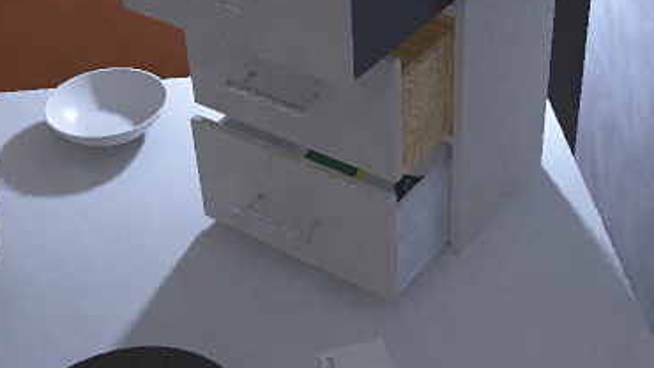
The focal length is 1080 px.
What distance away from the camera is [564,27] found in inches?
112.60

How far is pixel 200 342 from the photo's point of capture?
1.17 m

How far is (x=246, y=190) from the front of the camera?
123.9 centimetres

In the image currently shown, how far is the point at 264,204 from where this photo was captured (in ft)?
4.05

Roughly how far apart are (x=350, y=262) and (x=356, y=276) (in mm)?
19

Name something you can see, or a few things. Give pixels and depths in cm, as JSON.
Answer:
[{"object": "bowl", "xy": [106, 107], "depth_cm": 152.9}]

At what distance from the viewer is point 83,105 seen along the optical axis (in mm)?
1520

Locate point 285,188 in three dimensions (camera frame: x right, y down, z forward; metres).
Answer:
(-0.045, 0.005, 1.193)

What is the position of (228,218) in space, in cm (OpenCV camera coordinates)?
(-11.6, 4.1, 129.2)

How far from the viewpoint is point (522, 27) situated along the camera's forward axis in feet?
3.88

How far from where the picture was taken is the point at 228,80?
1.12 metres

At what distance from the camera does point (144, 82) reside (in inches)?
59.99
